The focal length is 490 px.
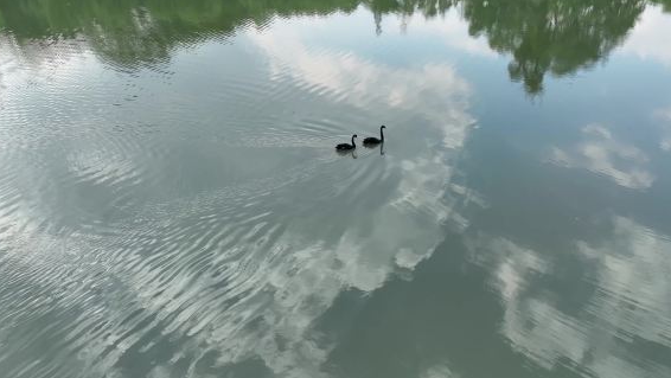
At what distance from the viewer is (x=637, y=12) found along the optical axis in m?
23.8

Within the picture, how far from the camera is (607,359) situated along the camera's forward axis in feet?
20.1

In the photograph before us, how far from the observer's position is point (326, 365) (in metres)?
6.17

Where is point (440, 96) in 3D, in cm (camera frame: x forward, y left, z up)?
(1413, -303, 266)

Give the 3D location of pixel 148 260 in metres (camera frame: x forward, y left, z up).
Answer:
(7.81, 2.90, -1.11)

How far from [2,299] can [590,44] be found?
20.0 metres

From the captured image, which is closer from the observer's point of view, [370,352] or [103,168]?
[370,352]

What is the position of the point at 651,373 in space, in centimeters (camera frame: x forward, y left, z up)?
(594, -394, -230)

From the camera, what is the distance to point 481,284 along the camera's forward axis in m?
7.40

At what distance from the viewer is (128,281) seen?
24.2 feet

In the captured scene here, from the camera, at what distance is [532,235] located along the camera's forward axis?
8453 mm

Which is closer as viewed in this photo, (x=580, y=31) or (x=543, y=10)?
(x=580, y=31)

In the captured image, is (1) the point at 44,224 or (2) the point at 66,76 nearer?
(1) the point at 44,224

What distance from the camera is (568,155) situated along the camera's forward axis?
36.0 ft

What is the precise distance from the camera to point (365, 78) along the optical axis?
15495 millimetres

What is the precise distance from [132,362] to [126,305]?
1.03 meters

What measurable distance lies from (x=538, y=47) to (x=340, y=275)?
15262mm

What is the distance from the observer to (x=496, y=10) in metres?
25.4

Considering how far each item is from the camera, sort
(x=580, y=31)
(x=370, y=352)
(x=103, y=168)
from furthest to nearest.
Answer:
(x=580, y=31) → (x=103, y=168) → (x=370, y=352)

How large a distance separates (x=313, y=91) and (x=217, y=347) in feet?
30.2

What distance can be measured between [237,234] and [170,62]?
35.3ft

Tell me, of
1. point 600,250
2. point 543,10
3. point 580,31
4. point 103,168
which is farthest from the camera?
point 543,10

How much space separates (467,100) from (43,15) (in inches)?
884
